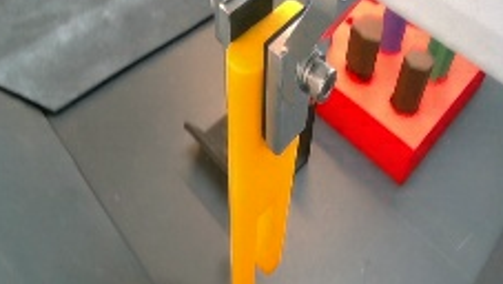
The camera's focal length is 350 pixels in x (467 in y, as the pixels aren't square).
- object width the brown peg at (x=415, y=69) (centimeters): 2.6
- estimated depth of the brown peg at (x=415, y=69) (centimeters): 38.2
